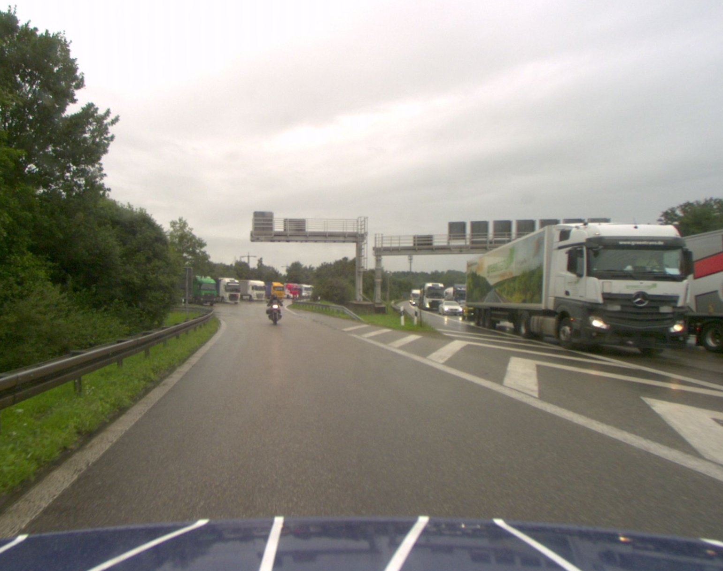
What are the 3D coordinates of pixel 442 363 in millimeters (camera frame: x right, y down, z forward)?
(1658, 1719, 9863)

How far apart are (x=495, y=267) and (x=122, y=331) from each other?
17.7m

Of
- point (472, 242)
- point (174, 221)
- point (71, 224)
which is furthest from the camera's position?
point (174, 221)

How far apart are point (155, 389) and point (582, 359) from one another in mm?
9895

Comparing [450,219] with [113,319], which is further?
[450,219]

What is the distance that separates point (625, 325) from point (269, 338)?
11187 mm

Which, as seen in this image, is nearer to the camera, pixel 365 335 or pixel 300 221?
pixel 365 335

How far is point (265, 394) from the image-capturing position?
7.23 m

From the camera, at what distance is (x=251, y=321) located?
2576cm

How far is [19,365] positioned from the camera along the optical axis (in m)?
10.7

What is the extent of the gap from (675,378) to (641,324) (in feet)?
13.1

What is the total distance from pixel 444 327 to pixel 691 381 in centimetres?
1202

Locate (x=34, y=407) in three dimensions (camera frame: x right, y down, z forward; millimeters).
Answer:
(-3471, 1292, 3931)

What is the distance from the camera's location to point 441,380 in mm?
8076

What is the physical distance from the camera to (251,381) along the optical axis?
8204mm

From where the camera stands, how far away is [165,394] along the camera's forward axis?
22.8 feet

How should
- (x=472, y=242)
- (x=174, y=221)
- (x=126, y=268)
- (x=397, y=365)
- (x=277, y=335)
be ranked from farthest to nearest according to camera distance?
(x=174, y=221) > (x=472, y=242) > (x=126, y=268) > (x=277, y=335) > (x=397, y=365)

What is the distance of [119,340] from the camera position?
16642mm

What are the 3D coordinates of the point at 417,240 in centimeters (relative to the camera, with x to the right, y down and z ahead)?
(463, -403, 4096)

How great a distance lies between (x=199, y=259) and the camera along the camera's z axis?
5007 centimetres

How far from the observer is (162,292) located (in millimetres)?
20629

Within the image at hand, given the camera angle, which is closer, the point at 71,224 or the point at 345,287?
the point at 71,224

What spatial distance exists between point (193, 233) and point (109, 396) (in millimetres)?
50863
